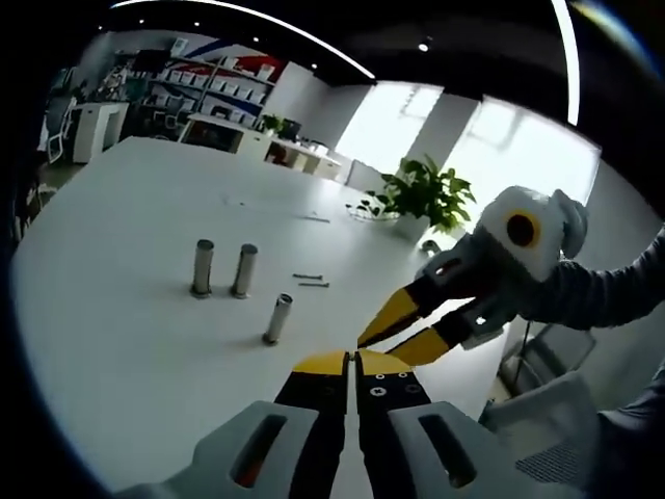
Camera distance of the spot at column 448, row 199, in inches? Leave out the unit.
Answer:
30.8
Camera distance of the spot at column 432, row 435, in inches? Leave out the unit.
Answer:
1.8
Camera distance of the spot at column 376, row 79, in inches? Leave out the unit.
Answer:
136.2
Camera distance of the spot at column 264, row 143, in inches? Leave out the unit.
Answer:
94.5
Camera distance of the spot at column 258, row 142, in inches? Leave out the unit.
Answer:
92.5
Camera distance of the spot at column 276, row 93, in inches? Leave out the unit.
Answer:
153.5
